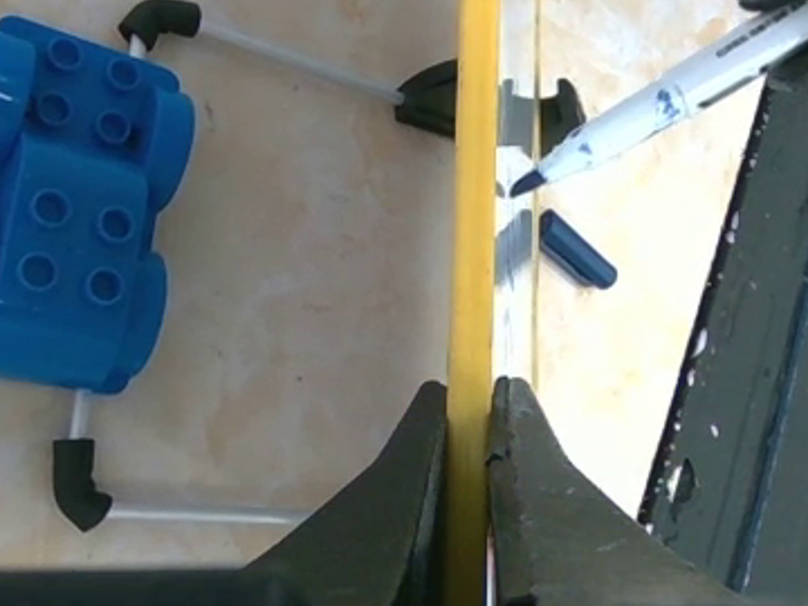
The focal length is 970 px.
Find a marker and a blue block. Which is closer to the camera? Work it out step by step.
Marker: pixel (775, 32), depth ≈ 17.5 cm
Blue block: pixel (41, 268), depth ≈ 23.4 cm
Compare the depths: 17.5 < 23.4
Answer: marker
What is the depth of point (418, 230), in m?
0.351
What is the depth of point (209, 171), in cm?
30.4
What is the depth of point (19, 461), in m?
0.258
